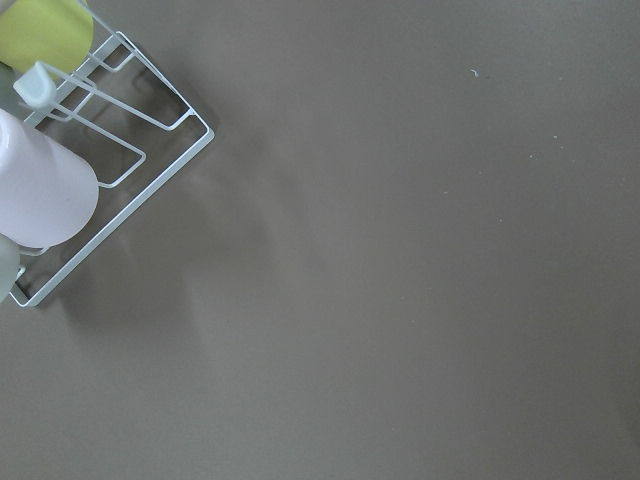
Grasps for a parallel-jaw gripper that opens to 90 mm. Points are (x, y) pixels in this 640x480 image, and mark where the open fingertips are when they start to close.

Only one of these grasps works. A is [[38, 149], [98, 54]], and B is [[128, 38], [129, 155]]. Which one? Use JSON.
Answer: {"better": "A", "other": "misses"}

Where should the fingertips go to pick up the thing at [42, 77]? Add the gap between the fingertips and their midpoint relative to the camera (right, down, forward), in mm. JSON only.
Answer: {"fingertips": [[15, 117], [107, 72]], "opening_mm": 65, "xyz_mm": [-161, -92, 287]}

